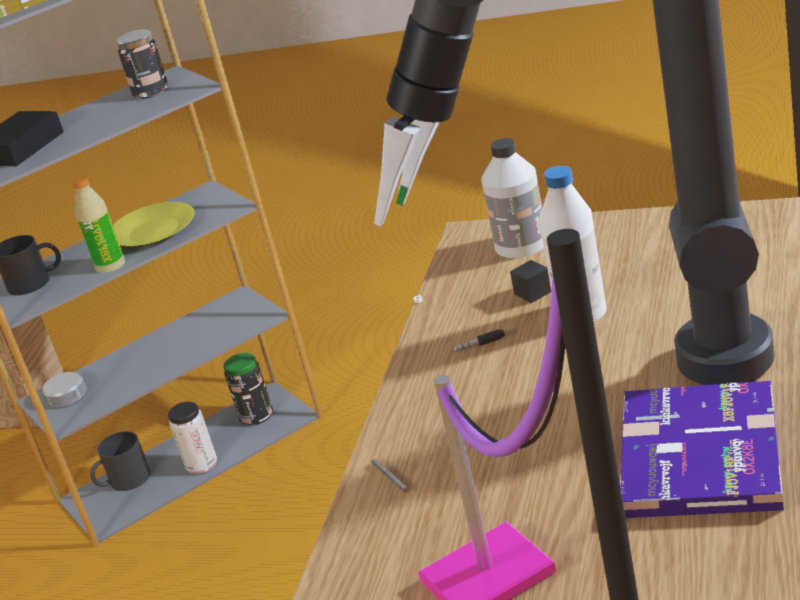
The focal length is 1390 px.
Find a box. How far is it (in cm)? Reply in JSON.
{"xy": [700, 451], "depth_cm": 134.2}
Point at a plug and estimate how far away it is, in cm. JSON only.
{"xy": [482, 339], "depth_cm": 161.4}
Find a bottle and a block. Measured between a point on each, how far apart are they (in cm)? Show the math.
Bottle: pixel (512, 202), depth ≈ 173.8 cm
Block: pixel (530, 281), depth ≈ 166.5 cm
Offset across the image ≈ 10.1 cm
Depth offset = 173.8 − 166.5 = 7.3 cm
Straight-line distance = √(offset across the image² + depth offset²) = √(10.1² + 7.3²) = 12.5 cm
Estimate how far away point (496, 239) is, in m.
1.784
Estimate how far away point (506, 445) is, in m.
1.091
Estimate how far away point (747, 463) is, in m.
1.313
